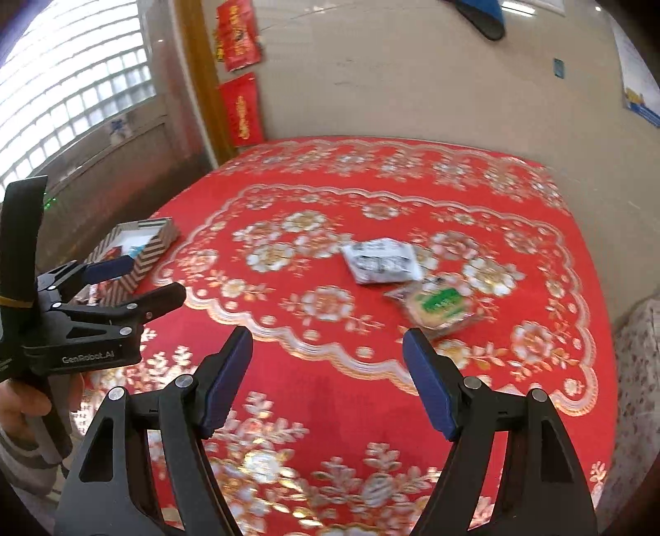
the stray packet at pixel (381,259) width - 2.8 inches
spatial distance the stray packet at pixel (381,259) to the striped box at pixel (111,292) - 14.0 inches
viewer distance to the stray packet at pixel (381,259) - 9.5 inches
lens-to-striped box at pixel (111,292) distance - 10.1 inches
